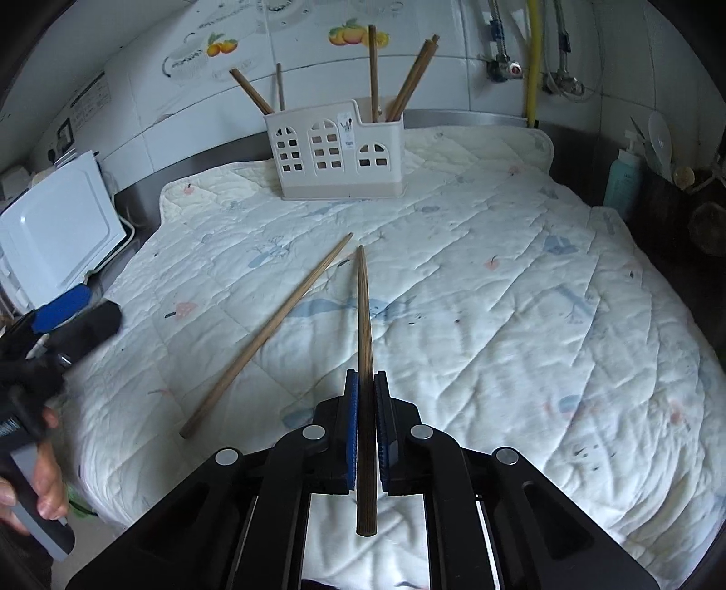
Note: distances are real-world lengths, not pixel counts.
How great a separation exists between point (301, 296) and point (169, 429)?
146 mm

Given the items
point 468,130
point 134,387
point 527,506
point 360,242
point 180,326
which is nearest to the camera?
point 527,506

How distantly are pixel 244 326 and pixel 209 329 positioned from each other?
0.114 feet

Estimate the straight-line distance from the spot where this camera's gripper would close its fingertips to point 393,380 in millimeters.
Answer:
35

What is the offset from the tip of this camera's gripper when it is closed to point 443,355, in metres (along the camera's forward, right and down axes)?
(0.038, 0.049, -0.008)

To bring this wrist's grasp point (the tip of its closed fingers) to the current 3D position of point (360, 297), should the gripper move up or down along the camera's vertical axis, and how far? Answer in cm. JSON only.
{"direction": "up", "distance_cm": 4.5}

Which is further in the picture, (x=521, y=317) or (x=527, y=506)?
(x=521, y=317)

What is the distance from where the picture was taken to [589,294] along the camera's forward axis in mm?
182

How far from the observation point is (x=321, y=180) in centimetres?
36.5

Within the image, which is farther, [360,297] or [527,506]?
[360,297]

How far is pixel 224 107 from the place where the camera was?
0.371 metres

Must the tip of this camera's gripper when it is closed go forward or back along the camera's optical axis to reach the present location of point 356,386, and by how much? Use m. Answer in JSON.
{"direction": "back", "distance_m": 0.018}

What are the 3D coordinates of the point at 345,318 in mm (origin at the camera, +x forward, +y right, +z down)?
(201, -12, 7)

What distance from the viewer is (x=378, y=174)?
1.117 feet

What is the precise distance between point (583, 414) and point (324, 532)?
154 millimetres

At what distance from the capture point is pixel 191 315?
22.5 cm

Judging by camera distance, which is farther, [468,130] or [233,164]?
[233,164]

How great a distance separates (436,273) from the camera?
0.225 m

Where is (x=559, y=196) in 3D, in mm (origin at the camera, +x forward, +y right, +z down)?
(335, 312, -177)

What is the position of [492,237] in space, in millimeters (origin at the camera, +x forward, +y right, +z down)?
(259, 133, -73)

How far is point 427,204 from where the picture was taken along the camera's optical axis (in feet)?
1.093

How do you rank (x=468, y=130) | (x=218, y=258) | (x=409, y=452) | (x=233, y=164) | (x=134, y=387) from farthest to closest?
1. (x=233, y=164)
2. (x=468, y=130)
3. (x=218, y=258)
4. (x=134, y=387)
5. (x=409, y=452)

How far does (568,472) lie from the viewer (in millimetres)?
96

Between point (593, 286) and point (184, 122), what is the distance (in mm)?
685

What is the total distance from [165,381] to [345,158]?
328mm

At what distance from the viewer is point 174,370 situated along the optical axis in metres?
0.180

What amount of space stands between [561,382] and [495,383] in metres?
0.046
